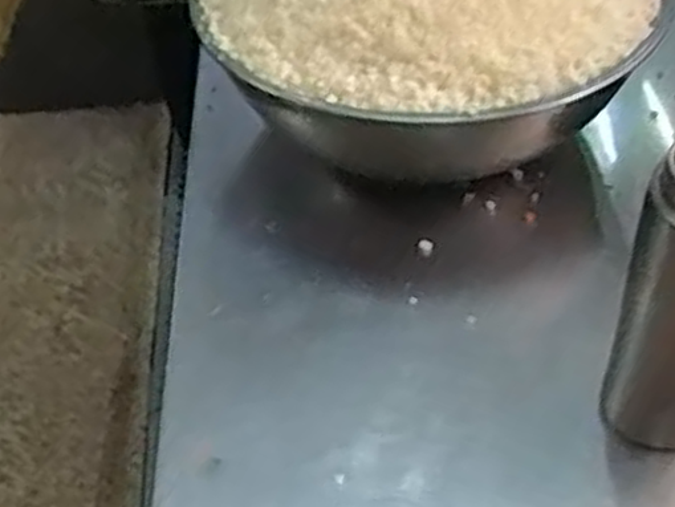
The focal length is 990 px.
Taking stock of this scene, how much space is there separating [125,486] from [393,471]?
111.5cm

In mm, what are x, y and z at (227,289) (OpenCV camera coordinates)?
(-73, 24, 660)

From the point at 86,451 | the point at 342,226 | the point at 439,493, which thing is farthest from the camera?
the point at 86,451

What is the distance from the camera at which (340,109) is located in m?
0.57

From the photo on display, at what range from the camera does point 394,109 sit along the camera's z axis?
562 millimetres

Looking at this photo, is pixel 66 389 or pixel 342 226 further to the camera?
pixel 66 389

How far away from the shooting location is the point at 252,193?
759 mm

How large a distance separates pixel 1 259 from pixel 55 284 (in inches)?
6.36

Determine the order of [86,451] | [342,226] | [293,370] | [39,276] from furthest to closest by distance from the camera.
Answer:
[39,276], [86,451], [342,226], [293,370]

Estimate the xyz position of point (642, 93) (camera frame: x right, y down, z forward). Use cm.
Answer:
(22.6, -11.8, 73.6)

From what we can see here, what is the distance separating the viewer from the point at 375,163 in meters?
0.62

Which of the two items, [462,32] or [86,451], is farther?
[86,451]

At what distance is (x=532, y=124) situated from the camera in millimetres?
584

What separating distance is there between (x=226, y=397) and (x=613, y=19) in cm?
31.8

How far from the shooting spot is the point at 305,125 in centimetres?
62.2

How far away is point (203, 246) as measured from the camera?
0.69 meters

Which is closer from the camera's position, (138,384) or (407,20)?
(407,20)

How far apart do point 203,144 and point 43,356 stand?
116.5 centimetres

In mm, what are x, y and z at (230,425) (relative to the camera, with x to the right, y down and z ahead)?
(-61, 97, 561)

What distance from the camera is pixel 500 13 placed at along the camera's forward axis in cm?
57.7

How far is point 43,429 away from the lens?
1.64m

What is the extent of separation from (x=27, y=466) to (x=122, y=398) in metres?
0.21

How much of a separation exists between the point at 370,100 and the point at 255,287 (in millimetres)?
164
